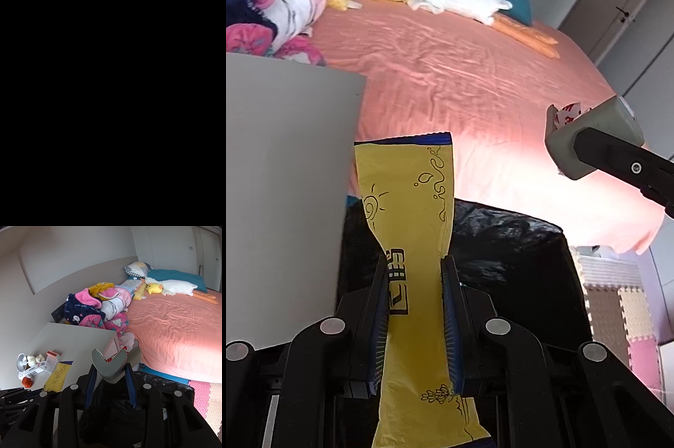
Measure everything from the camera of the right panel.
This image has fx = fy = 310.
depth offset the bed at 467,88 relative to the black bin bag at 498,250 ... 46.1 centimeters
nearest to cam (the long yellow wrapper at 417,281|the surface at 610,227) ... the long yellow wrapper at 417,281
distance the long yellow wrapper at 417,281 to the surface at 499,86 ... 106.8 centimeters
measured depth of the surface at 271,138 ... 23.7 centimeters
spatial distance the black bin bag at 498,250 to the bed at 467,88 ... 66.1 centimeters
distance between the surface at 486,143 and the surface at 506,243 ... 47.3 centimeters
